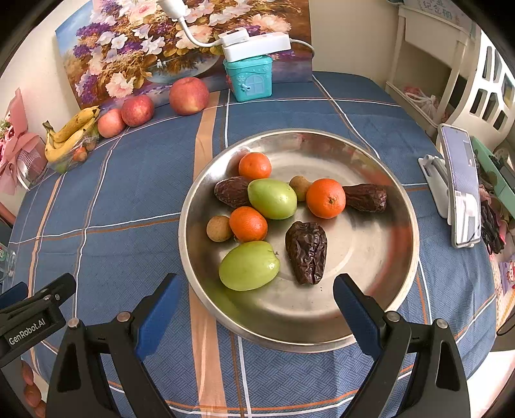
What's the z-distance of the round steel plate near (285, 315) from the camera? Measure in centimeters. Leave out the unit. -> 15.6
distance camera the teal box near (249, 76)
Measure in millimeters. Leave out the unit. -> 275
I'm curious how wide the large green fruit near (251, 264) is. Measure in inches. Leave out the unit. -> 1.9
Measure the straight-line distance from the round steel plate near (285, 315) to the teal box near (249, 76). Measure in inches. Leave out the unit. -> 14.0
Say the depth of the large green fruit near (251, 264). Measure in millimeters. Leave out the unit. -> 149
